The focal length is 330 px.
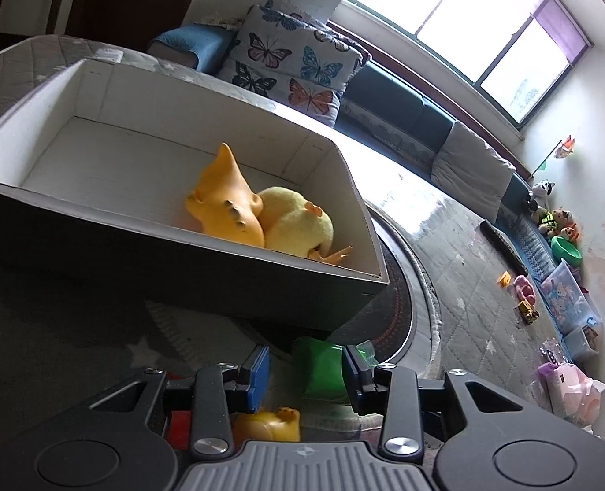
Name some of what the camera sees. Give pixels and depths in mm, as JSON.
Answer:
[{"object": "dark box", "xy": [128, 263], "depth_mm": 158}, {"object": "green block", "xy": [319, 368], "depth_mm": 192}, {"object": "yellow plush chick", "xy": [301, 223], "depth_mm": 237}, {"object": "yellow rubber toy", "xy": [224, 205], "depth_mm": 210}, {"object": "butterfly cushion", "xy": [287, 55], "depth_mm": 1362}]

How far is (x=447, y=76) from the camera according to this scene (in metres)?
2.15

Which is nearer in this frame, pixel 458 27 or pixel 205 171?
pixel 205 171

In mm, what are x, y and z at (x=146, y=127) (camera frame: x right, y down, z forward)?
(-154, -120, 285)

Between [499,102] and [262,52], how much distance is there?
224.4 cm

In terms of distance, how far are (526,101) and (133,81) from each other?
128.55 inches

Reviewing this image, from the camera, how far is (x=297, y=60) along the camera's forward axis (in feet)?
4.51

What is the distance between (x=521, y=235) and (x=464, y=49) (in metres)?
1.60

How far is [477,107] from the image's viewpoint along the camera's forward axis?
7.470 ft

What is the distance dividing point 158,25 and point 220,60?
78.2 cm

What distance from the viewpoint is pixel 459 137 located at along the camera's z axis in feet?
5.81

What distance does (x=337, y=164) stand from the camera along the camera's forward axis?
32.1 cm

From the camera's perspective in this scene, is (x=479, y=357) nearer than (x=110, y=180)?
No

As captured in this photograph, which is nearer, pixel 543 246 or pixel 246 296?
pixel 246 296

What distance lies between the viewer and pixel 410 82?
1.97 metres

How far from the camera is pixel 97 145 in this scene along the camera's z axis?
248 millimetres

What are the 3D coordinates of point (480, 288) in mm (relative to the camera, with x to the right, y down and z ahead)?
(274, 61, 448)

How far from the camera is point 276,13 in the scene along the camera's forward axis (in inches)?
50.89
